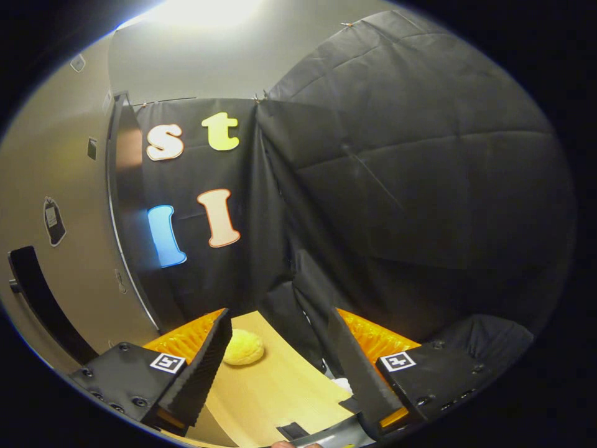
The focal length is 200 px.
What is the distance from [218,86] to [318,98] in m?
0.679

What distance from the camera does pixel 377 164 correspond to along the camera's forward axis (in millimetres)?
464

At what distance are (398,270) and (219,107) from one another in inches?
42.12

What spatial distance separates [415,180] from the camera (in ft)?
1.300

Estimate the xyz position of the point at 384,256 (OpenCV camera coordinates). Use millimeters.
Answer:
(246, 101, 520)

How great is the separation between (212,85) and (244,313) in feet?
4.433

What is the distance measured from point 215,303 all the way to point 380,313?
0.650 m

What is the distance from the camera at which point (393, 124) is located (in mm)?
390

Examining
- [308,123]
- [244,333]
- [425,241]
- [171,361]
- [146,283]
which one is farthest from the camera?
[308,123]

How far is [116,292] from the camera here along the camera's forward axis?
0.607ft

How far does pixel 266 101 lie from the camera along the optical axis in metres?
0.776

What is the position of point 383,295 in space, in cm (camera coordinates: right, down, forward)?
(27.3, 25.0, 55.0)

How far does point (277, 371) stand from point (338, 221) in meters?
0.543

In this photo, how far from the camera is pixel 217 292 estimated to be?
73.3 centimetres

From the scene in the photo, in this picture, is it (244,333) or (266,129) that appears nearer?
(244,333)

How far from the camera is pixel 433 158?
343 mm

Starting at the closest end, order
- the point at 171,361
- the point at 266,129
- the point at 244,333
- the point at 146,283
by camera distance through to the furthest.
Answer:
the point at 171,361 < the point at 146,283 < the point at 244,333 < the point at 266,129

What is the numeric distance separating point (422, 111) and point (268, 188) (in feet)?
2.210

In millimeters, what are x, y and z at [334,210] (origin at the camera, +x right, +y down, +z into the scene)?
(115, -49, 628)

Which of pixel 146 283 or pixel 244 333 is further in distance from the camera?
pixel 244 333

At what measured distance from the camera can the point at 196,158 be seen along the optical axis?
71.0 centimetres

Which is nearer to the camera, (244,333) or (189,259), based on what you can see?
(244,333)

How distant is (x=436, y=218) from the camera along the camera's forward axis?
14.83 inches
